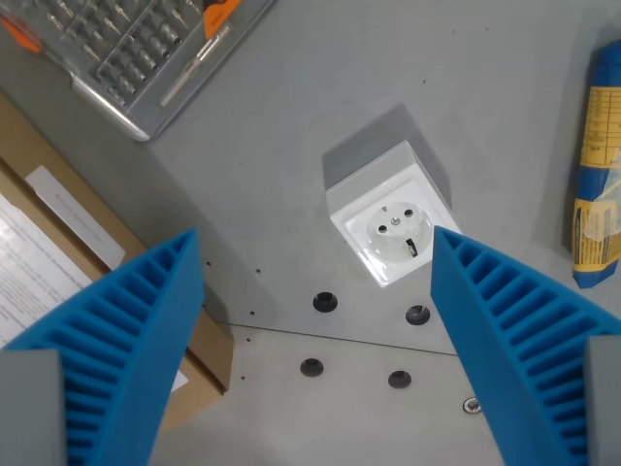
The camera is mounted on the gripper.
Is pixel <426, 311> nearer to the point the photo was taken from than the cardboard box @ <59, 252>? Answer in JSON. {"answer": false}
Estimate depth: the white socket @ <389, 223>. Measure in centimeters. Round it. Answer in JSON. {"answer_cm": 37}
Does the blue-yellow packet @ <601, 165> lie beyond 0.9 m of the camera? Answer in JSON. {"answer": false}
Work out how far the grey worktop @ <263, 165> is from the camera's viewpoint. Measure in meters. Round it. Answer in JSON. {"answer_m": 0.39}
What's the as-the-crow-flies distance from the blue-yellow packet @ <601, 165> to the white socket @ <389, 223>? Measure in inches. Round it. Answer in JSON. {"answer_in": 5}
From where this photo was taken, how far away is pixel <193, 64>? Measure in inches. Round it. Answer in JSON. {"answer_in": 14}
